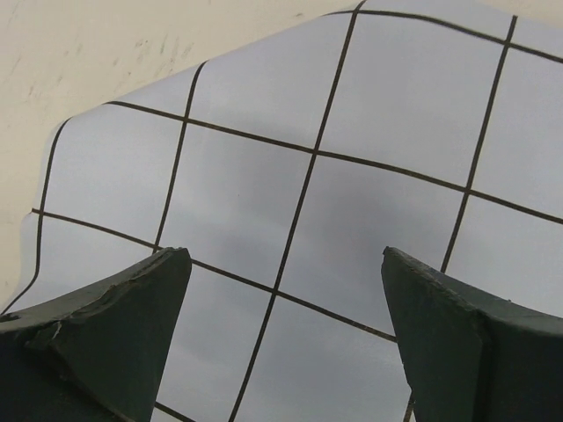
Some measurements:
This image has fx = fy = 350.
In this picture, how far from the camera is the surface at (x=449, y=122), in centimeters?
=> About 19.9 cm.
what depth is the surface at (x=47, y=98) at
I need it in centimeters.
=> About 26.1 cm.
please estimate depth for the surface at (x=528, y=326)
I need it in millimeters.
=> About 67 mm.
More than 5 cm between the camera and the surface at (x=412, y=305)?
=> Yes.
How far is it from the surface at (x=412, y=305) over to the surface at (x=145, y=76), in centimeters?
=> About 23.2 cm.
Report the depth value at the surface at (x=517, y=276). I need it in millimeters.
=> About 180 mm.
